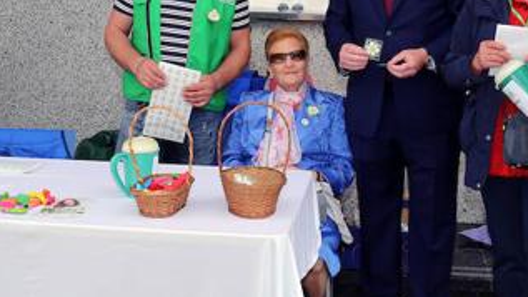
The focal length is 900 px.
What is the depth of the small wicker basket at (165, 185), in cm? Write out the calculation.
Endpoints: (144, 107), (145, 217)
Physical size ≈ 27.5 cm
Size in the image = √((145 − 144)² + (217 − 107)²) = 110 px
Depth = focal length × physical size ÷ size in the image = 900 × 27.5 ÷ 110 = 225.0 cm
